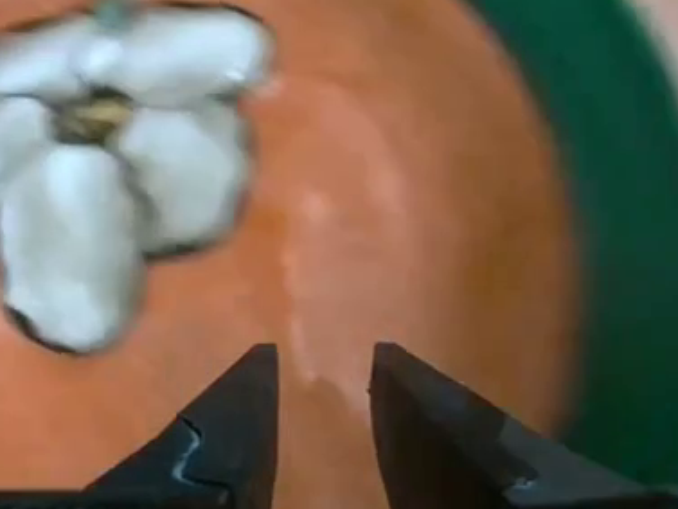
[request] Verify: the spot at pixel (187,4) has smaller depth from the camera than the spot at pixel (252,281).
[reply] No
[request] the camera and the spot at pixel (504,27) less than 8.7 cm apart?
[reply] No
[request] What's the distance to the spot at pixel (36,445) from the camera position? A rough figure will do.
[reply] About 14 cm
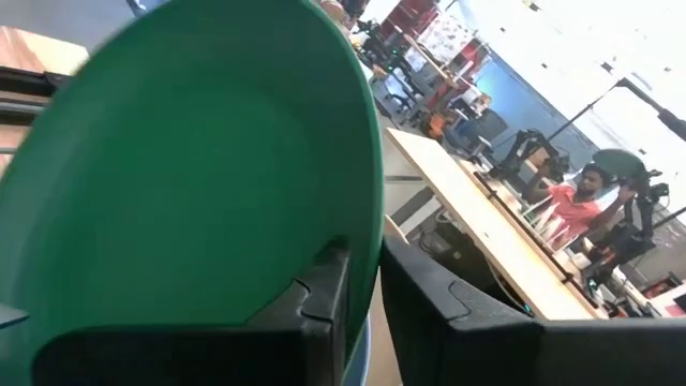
[request] Verify: the spot at pixel (274,36) has smaller depth from the camera than the spot at pixel (573,132).
[reply] Yes
[request] the camera and the spot at pixel (568,306) less than 80 cm apart?
[reply] No
[request] What's the distance to the spot at pixel (626,143) from the camera position? A rough figure will do.
[reply] About 240 cm
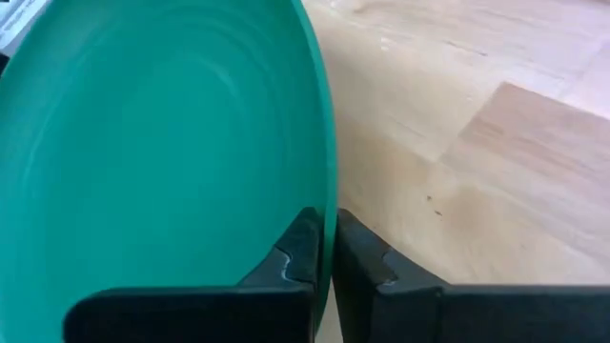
[request] Verify: the spot at pixel (398,67) has smaller depth from the camera than the spot at pixel (531,208).
[reply] No
[request] the camera and the spot at pixel (520,265) less than 20 cm apart?
[reply] Yes
[request] What's the distance to the spot at pixel (425,230) from the camera position? A rough figure will do.
[reply] About 11 cm
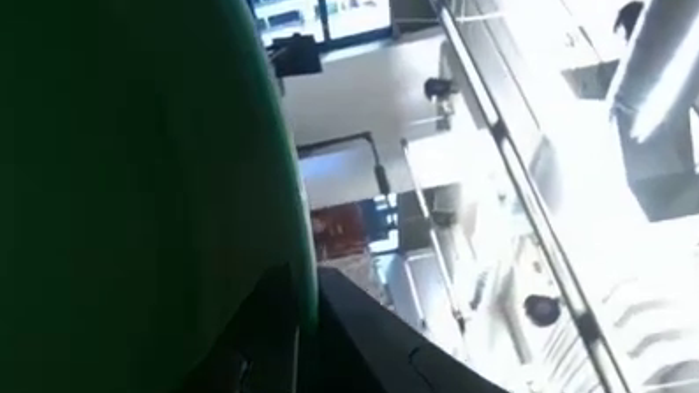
[request] Verify: the spot at pixel (669,275) has smaller depth from the camera than the spot at pixel (94,376).
[reply] No
[request] the camera and the spot at pixel (32,323) less than 7 cm apart?
[reply] No
[request] What's the distance to the spot at pixel (590,124) from the camera position? A rough figure will do.
[reply] About 294 cm
